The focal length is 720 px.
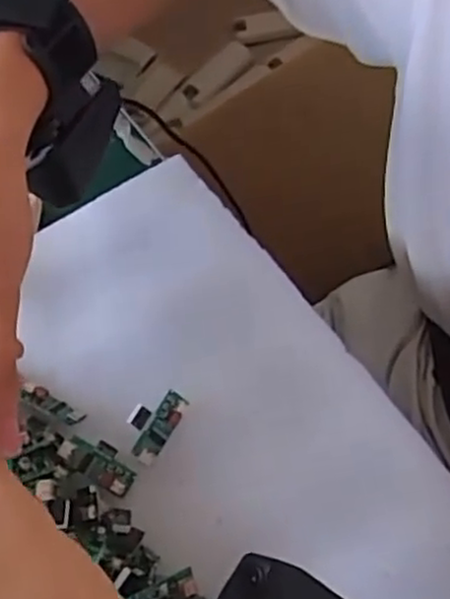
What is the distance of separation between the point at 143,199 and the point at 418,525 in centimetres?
24.1

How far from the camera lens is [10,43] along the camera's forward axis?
297 mm

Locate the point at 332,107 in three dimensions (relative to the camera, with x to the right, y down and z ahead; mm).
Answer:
(86, -153, 587)

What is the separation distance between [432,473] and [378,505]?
33 mm

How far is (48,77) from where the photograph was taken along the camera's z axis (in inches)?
12.28

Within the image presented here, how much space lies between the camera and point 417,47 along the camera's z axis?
0.317m

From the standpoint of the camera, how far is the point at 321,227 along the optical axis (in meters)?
0.603

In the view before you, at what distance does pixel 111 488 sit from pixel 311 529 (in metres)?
0.099

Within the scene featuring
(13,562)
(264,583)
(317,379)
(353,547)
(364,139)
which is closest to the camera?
(13,562)

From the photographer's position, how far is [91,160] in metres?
0.369

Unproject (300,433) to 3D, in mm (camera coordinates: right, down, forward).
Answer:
(38, 69, 363)

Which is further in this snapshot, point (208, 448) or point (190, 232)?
point (190, 232)

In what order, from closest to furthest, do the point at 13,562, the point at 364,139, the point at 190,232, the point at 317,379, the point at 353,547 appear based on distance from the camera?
the point at 13,562
the point at 353,547
the point at 317,379
the point at 190,232
the point at 364,139

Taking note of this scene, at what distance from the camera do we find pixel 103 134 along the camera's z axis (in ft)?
1.239

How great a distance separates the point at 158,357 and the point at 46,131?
0.130 m

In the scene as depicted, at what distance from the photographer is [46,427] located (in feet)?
1.180

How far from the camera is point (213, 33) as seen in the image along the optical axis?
955 millimetres

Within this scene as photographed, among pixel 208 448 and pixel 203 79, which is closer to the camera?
pixel 208 448

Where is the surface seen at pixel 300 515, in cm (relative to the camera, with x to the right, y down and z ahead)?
(3.7, 10.5, 34.5)

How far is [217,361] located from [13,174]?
0.484ft

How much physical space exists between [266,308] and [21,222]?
0.152m

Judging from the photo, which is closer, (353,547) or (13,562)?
(13,562)

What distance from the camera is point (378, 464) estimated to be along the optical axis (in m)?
0.356
